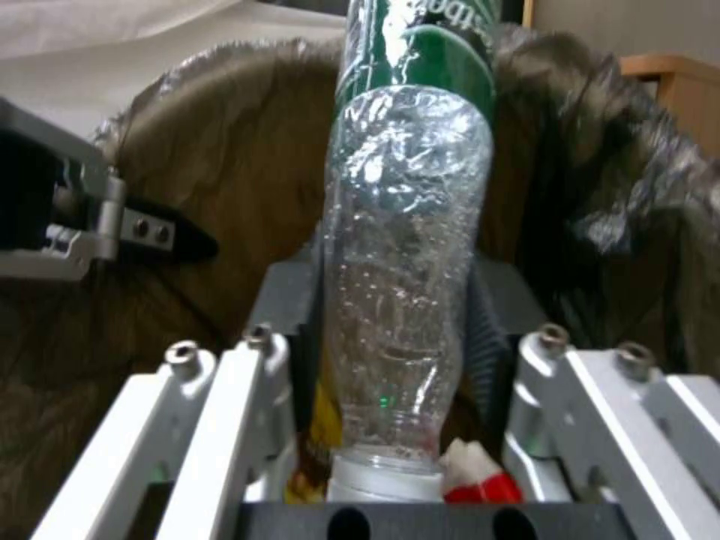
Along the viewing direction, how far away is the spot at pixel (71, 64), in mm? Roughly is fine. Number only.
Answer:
425
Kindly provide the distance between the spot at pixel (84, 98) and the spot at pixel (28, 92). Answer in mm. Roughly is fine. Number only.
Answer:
50
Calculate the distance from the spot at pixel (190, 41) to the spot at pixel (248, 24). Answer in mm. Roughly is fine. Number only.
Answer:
86
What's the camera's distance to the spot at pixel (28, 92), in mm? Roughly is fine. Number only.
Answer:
413
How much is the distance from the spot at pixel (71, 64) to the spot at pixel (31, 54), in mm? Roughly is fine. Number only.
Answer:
34
